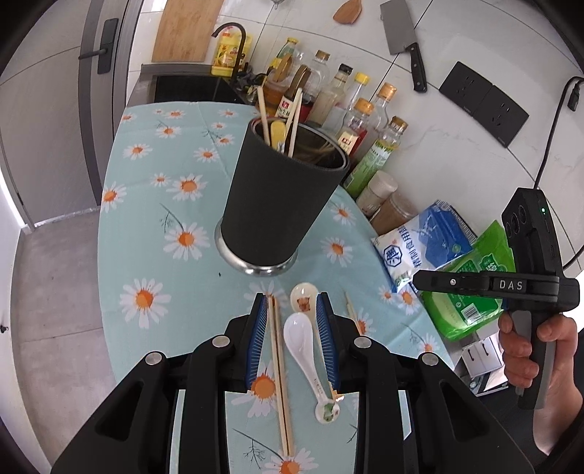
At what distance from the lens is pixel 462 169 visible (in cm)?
31.3

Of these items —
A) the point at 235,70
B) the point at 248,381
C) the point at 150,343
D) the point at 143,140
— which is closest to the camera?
the point at 248,381

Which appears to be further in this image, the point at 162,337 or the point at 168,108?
the point at 168,108

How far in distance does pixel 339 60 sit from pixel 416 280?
0.61m

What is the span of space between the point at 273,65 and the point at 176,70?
1.607 feet

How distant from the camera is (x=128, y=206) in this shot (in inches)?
10.29

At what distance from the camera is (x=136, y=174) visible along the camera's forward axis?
0.980 ft

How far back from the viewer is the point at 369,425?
0.137 ft

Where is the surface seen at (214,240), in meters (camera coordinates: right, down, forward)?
(-0.106, -0.004, 0.289)

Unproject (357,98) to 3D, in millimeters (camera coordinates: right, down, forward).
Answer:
(142, -325, 413)

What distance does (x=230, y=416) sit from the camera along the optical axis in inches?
6.66

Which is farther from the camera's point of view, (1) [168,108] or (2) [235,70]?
(2) [235,70]

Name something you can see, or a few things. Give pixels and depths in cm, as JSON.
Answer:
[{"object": "flowered desk", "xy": [153, 204], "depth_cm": 28.1}, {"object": "dark utensil holder", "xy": [281, 197], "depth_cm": 19.5}, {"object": "white spoon", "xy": [300, 337], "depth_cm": 23.3}]

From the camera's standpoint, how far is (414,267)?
0.36 meters

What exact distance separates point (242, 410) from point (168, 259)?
0.19m

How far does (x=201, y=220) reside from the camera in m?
0.30

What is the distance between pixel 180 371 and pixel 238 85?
99.8 centimetres

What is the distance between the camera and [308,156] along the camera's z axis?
25.5 cm
